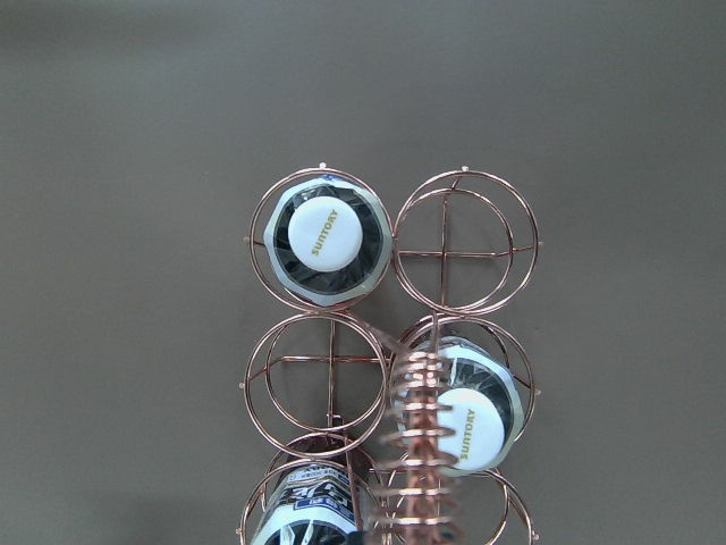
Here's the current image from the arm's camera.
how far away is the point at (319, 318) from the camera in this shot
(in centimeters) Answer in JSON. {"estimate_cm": 42.2}
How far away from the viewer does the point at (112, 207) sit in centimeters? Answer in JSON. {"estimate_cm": 42.6}
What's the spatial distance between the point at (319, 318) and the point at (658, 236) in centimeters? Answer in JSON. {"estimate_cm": 27.8}
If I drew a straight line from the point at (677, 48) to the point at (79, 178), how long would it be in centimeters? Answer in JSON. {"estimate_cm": 49.4}
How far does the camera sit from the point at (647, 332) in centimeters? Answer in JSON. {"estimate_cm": 41.9}
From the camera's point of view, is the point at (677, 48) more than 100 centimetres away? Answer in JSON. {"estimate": false}
